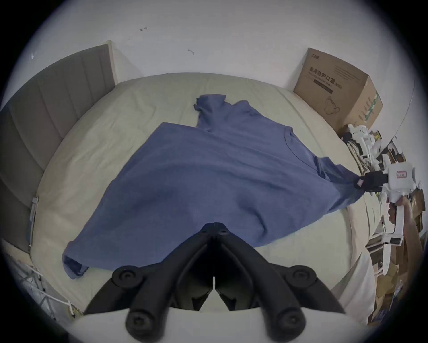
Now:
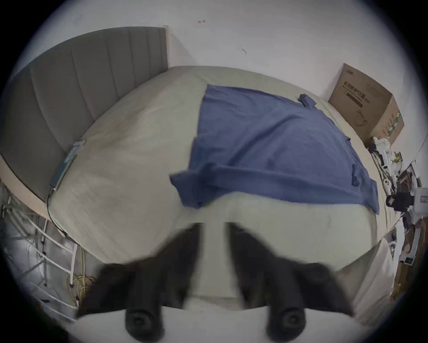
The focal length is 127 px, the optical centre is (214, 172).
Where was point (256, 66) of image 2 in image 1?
[206, 66]
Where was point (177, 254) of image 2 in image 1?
on the gripper
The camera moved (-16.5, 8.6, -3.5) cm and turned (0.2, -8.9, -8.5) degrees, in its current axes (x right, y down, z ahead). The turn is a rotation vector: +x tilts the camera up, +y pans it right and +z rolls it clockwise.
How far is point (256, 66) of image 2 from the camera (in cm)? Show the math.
In image 1: (206, 66)
Lens distortion: too large to triangulate
Estimated depth ≈ 74.0 cm
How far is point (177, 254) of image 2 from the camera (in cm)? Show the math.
In image 1: it moves with the camera, so can't triangulate
Estimated depth ≈ 6.5 cm
